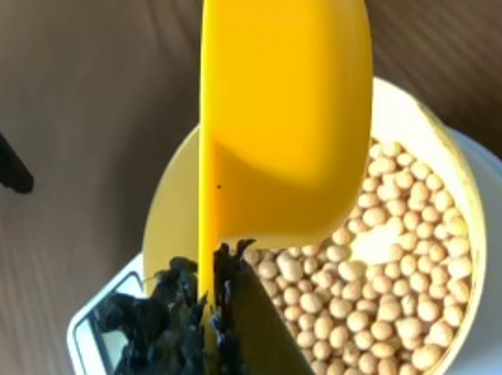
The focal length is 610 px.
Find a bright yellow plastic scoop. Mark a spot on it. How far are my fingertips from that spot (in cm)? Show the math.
Where the fingertips would meet: pixel (188, 322), depth ≈ 9.5 cm
Bright yellow plastic scoop: pixel (289, 41), depth ≈ 10.5 cm
Ahead = object depth − fingertip depth = 10.5 − 9.5 = 1.0 cm
Right of the fingertips ≈ 1.7 cm
Down from the fingertips ≈ -4.5 cm
Total distance = √(ahead² + right² + down²) = √(1.0² + 1.7² + (-4.5)²) = 4.9 cm
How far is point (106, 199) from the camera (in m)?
0.365
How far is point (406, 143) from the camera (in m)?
0.214
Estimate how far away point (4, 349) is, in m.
0.367
